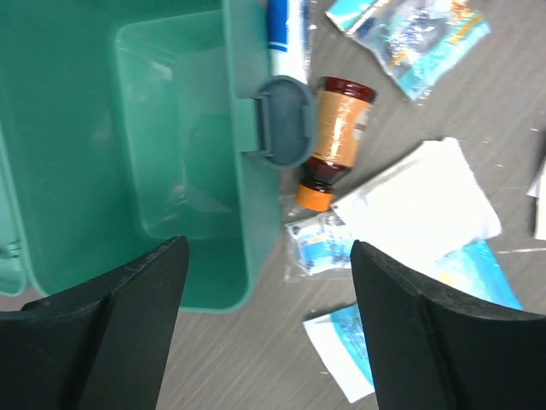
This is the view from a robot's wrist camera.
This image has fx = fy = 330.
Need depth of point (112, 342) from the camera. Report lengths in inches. 3.1 inches.
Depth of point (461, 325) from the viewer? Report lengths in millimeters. 63 millimeters.
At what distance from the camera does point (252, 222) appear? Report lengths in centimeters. 19.6 centimeters.
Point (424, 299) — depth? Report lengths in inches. 3.2 inches.
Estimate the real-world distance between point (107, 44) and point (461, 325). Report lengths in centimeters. 34.6 centimeters.
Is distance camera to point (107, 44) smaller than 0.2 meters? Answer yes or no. No.
